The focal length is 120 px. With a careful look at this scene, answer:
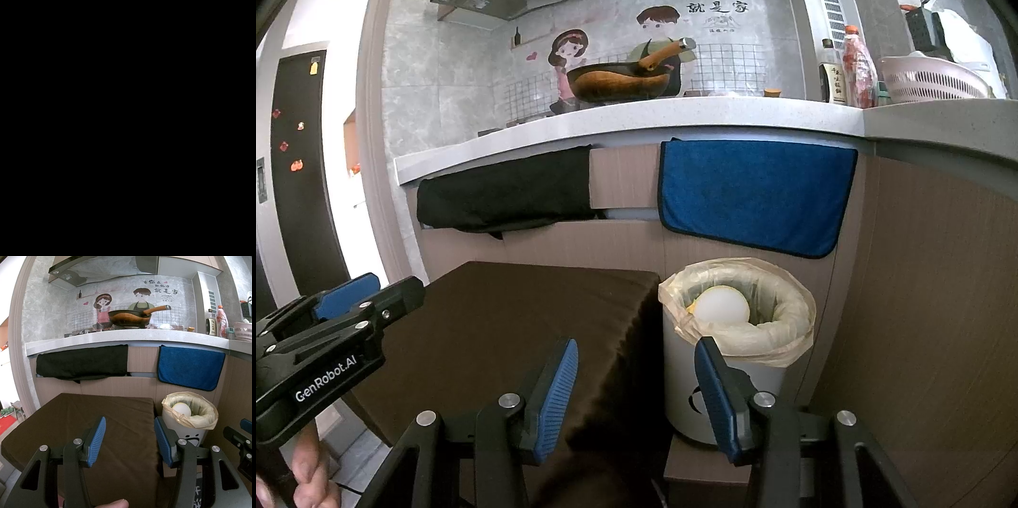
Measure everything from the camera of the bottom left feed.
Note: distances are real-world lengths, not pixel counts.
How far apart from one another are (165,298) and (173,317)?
21.6 centimetres

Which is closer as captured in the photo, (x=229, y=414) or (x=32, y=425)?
(x=32, y=425)

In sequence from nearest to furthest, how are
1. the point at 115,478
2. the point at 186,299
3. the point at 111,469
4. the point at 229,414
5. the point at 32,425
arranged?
1. the point at 115,478
2. the point at 111,469
3. the point at 32,425
4. the point at 229,414
5. the point at 186,299

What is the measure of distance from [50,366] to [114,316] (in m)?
0.524

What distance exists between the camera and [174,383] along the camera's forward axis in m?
0.572

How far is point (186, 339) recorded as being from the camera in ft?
1.559

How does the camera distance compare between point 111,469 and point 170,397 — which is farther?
point 170,397

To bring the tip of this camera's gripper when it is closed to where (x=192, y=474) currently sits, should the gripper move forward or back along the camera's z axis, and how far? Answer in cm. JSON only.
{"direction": "back", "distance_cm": 8.8}

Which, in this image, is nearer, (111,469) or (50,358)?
(111,469)

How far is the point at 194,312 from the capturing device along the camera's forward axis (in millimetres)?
866

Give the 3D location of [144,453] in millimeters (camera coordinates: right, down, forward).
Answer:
(50, 201, 290)

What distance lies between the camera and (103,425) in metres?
0.106

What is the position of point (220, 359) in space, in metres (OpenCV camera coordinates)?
(0.499, -0.126, 0.477)

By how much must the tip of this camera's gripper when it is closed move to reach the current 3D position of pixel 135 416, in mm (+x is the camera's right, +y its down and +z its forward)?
(34, 100, 341)

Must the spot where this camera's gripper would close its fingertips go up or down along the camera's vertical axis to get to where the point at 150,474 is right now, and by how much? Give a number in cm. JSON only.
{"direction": "down", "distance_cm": 18.5}

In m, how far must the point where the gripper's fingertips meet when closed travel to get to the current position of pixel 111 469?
0.216

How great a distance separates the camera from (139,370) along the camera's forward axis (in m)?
0.593

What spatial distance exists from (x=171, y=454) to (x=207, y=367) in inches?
23.86

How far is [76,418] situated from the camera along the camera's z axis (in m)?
0.452

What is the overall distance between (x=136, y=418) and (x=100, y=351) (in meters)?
0.367

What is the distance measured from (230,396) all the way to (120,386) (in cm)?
61.1

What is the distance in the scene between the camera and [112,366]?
0.595 metres

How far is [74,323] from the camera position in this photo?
1.116m

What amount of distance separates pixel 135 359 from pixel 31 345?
0.836 metres

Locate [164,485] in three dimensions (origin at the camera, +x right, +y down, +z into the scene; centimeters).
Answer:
(18.6, 51.1, 39.9)

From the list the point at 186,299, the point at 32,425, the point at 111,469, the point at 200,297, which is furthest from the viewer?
the point at 186,299

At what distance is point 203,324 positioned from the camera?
0.767 m
